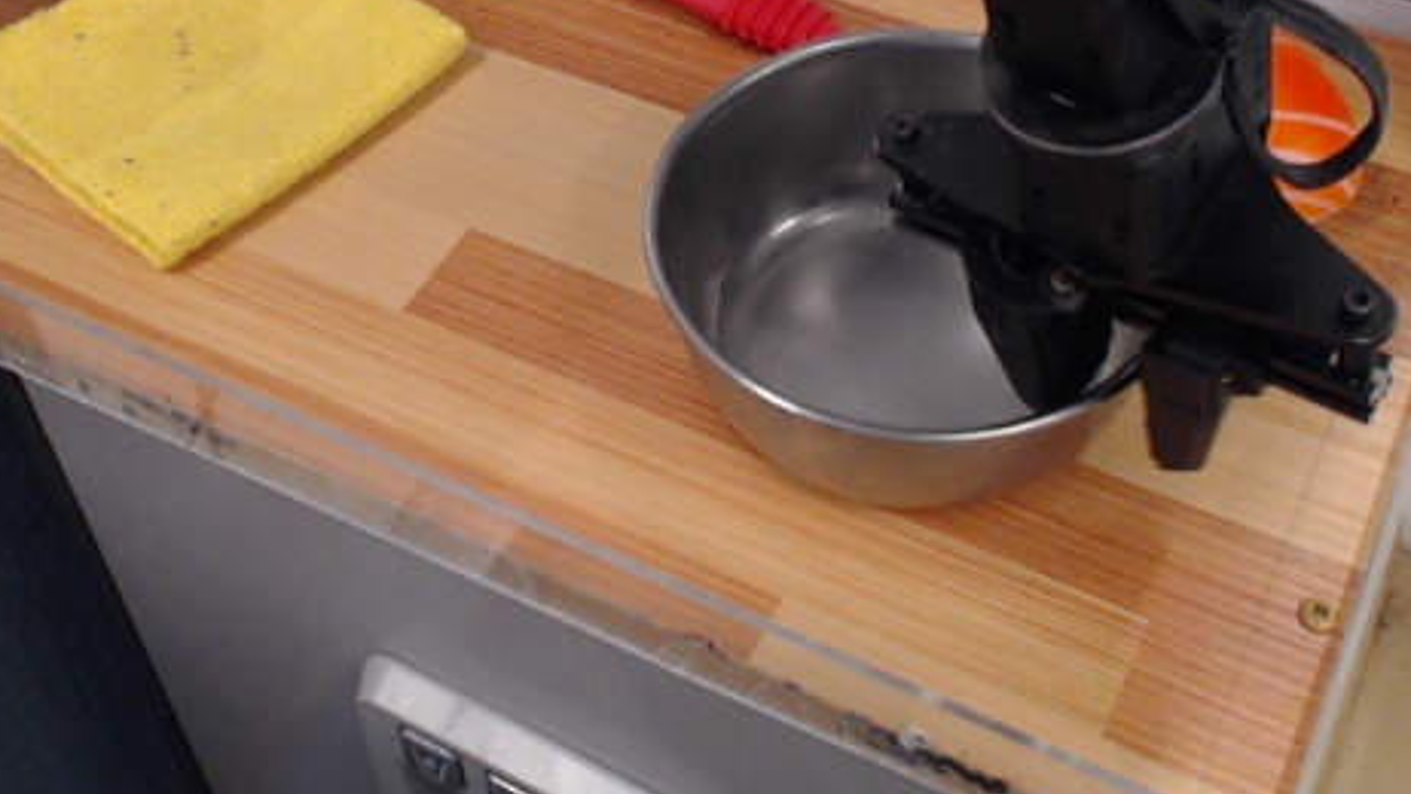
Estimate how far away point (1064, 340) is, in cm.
38.5
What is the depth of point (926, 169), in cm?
35.6
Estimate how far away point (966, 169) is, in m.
0.35
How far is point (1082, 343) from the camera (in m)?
0.40
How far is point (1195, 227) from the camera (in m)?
0.33
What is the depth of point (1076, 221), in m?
0.33
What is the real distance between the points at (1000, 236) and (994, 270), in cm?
0.7
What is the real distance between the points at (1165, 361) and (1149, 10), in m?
0.09
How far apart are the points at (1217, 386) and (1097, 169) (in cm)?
6.3
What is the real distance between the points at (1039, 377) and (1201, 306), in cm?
6.1
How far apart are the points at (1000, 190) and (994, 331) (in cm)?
3.7
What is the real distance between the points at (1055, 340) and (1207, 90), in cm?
9.8
